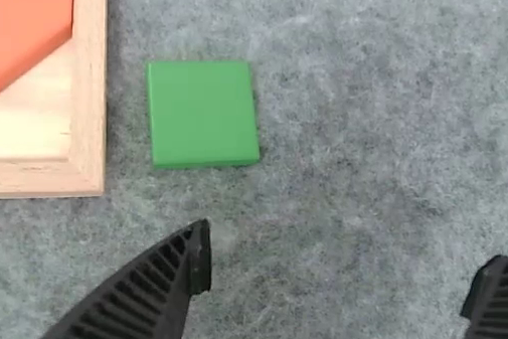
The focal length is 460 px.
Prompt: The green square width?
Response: 0.036 m.

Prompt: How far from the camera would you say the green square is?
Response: 0.154 m.

